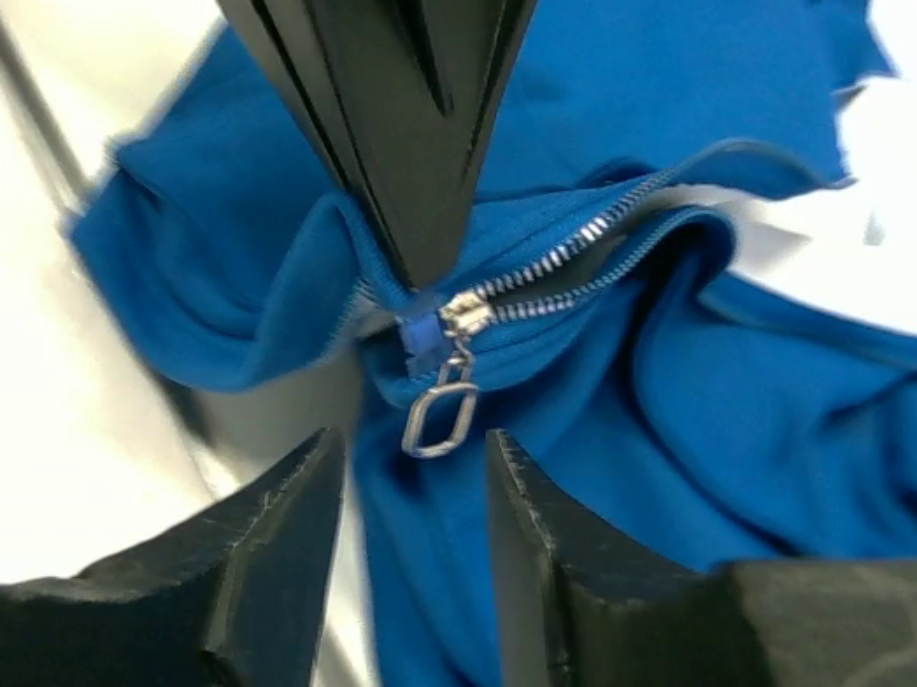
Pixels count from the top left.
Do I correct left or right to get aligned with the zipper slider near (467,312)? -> Right, no doubt.
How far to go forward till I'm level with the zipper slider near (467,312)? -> Still 3.8cm.
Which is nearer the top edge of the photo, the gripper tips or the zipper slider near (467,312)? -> The zipper slider near (467,312) is closer to the top edge than the gripper tips.
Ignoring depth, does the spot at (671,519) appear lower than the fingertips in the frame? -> Yes.
